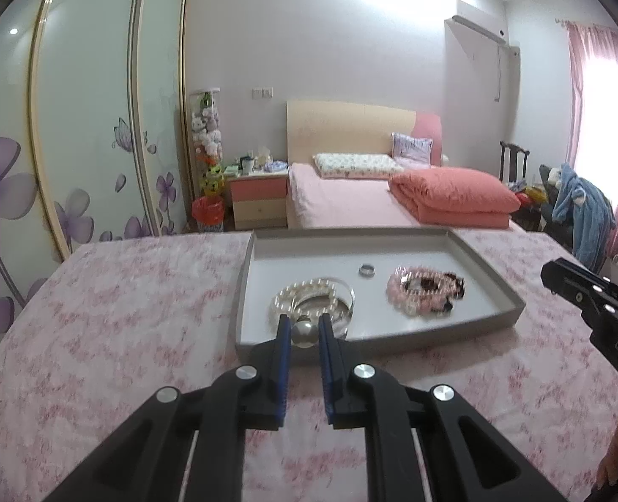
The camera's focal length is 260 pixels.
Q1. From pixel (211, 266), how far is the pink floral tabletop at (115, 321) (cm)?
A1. About 15.9 cm apart.

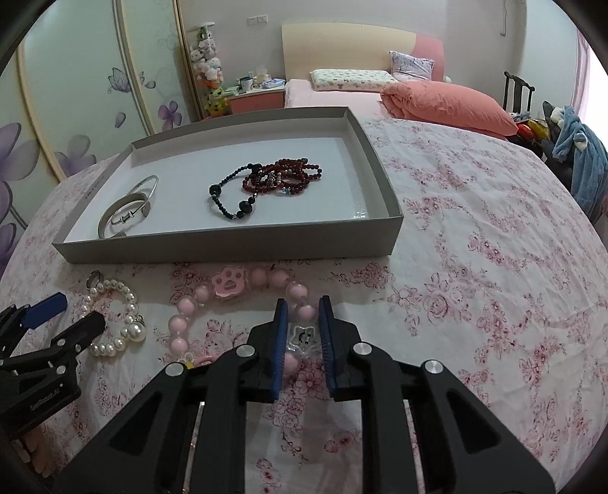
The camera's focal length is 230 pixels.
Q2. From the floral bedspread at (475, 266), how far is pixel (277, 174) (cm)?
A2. About 17.7 cm apart.

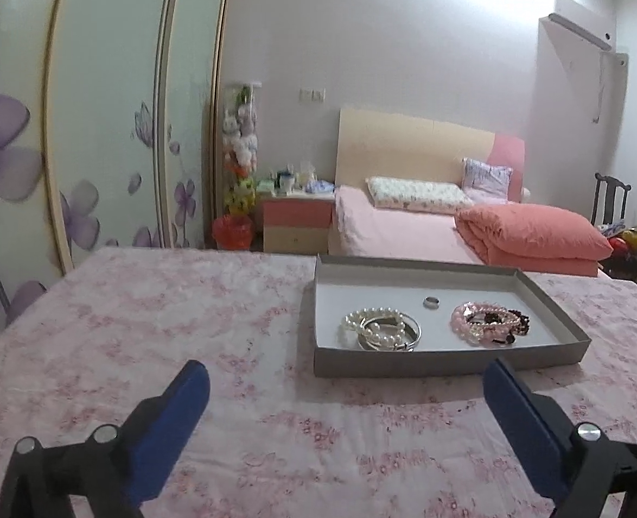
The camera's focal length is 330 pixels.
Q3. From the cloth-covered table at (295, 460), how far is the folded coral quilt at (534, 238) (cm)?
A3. About 137.3 cm apart.

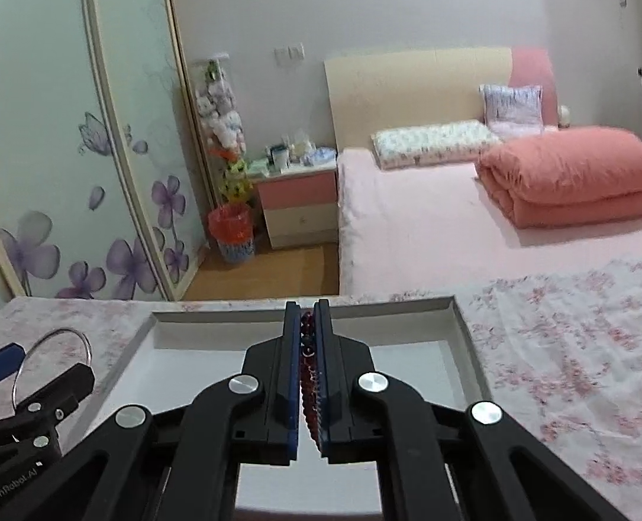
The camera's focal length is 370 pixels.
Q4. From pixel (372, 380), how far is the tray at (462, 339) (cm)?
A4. About 25.6 cm apart.

